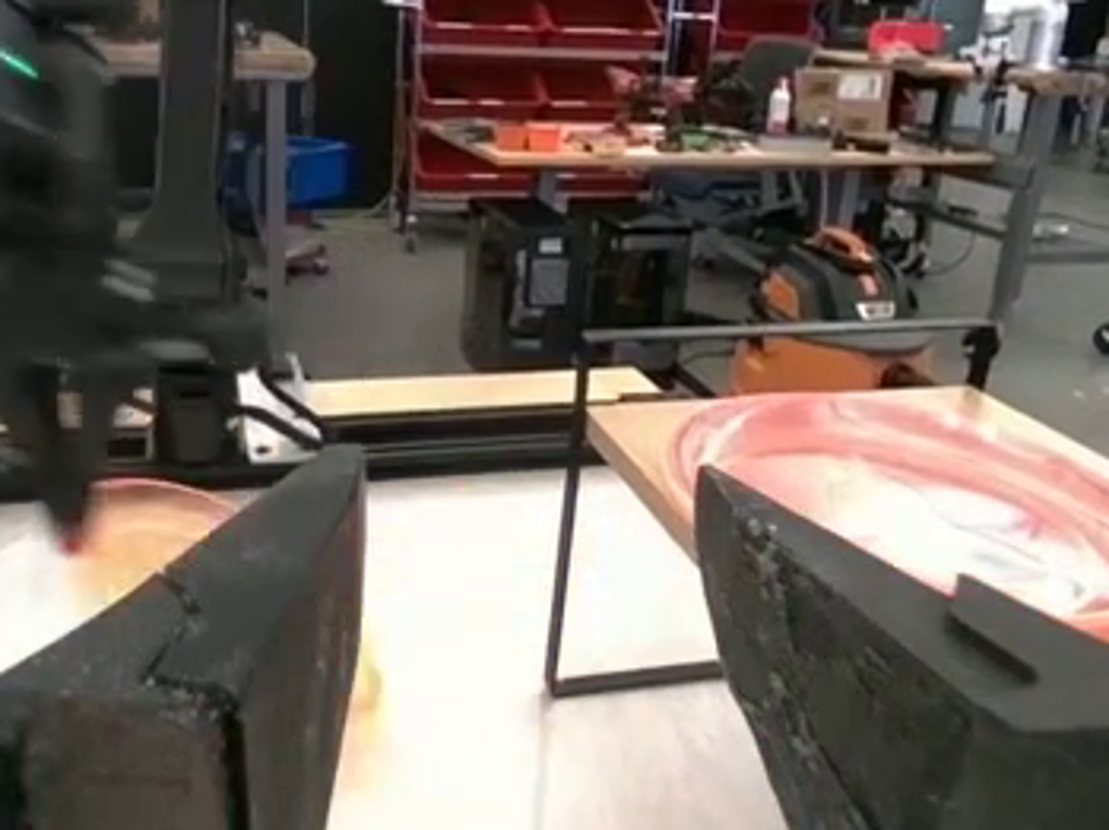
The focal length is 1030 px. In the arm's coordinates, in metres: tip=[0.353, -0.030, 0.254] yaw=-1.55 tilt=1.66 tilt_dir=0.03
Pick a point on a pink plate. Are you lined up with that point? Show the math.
Pink plate: pixel (942, 502)
Spot straight below the gripper: below the picture
Gap right in the picture: about 0.176 m
Gap up in the picture: about 0.226 m
Picture right, in the arm's axes = (cos(yaw), sin(yaw)) = (cos(-1.55), sin(-1.55)) = (0.021, -1.000)
Picture up, in the arm's axes = (-sin(yaw), cos(yaw)) = (1.000, 0.021)
Move = gap right * picture right + gap up * picture up = 0.176 * (0.021, -1.000) + 0.226 * (1.000, 0.021) = (0.230, -0.171) m
Goal = tip + move = (0.353, -0.030) + (0.230, -0.171) = (0.583, -0.201) m
Distance to move = sqrt(0.230^2 + (-0.171)^2) = 0.287 m
Lined up (within 0.02 m)? 0.287 >= 0.02, so no
